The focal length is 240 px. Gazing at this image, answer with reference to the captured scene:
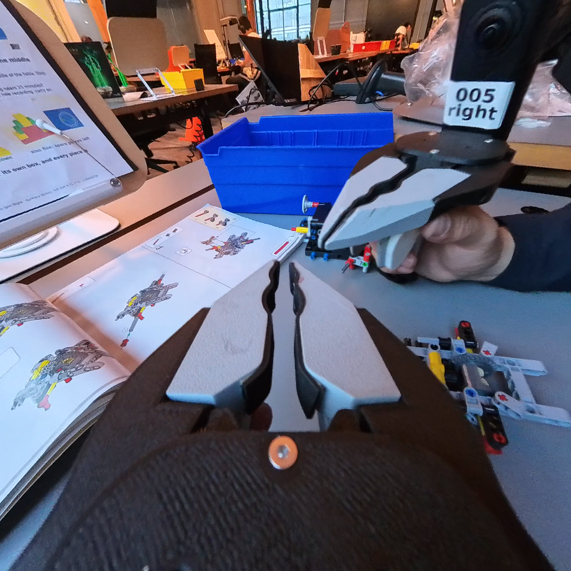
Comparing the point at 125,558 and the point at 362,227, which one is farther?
the point at 362,227

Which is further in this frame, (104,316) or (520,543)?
(104,316)

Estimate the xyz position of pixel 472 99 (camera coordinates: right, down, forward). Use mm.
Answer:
(131, -130, 168)

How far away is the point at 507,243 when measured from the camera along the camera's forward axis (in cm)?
20.1

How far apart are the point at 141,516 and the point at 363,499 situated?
39 millimetres

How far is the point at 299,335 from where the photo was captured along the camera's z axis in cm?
8.3

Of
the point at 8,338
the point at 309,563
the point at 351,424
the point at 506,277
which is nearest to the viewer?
the point at 309,563

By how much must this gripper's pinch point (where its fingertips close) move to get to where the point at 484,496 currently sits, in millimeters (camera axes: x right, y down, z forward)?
(40, 57, -105)

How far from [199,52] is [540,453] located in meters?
4.96

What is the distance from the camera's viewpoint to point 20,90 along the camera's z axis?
27.6cm

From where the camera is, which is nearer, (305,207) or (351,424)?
(351,424)

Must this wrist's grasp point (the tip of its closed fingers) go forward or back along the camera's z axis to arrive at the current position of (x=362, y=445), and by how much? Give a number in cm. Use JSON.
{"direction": "back", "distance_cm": 10.1}

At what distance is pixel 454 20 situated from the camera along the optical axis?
451 mm

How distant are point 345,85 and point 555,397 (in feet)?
3.20

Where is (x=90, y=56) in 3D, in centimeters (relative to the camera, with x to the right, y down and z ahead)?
(-105.1, -123.7, 129.3)

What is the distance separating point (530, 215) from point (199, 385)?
0.30 m

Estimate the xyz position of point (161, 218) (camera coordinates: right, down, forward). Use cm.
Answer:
(-21.0, -11.4, 40.5)

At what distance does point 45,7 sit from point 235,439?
6.99m

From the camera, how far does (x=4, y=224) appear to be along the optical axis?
245 millimetres

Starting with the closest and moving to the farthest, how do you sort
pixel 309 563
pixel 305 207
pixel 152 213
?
pixel 309 563, pixel 305 207, pixel 152 213

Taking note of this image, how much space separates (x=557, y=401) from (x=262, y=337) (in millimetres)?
227

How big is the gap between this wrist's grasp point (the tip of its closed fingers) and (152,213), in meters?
0.37

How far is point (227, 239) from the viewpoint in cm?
33.7

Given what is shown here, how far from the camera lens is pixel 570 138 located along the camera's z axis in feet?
1.22

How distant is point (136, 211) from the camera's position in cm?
42.8

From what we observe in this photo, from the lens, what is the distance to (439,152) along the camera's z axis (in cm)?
16.6

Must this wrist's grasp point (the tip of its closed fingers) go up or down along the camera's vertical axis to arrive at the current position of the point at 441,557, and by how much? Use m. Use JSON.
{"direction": "down", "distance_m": 0.058}
